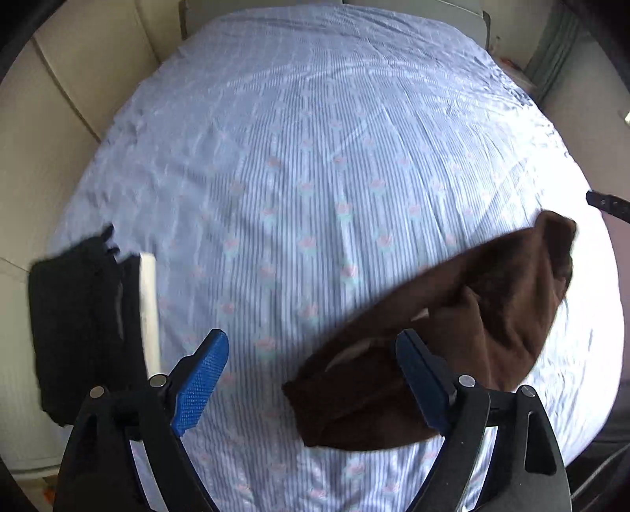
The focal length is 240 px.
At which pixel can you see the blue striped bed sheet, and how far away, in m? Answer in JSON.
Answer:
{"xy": [315, 158], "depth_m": 0.350}

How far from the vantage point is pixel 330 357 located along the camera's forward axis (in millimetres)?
244

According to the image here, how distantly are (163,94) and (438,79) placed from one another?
819mm

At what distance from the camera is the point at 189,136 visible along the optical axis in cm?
39.1

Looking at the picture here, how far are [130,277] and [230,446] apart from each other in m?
0.253

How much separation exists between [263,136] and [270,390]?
391 mm

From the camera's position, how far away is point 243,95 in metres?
0.429

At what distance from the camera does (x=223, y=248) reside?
1.013 feet

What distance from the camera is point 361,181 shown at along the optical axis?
0.333 meters

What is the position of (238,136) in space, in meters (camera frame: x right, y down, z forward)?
(-0.131, -0.235, 0.376)

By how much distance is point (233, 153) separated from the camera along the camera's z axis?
0.362 meters

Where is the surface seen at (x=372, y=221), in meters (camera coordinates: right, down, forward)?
(0.082, -0.062, 0.313)

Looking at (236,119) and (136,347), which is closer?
(136,347)

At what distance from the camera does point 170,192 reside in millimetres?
344

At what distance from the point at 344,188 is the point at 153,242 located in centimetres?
30.1

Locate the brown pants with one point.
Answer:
[453,339]

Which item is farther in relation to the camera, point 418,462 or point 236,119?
point 236,119

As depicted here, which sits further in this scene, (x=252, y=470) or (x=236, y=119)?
(x=236, y=119)

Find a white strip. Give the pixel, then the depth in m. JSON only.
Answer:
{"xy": [150, 308], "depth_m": 0.273}

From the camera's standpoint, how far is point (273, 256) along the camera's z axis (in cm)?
30.2
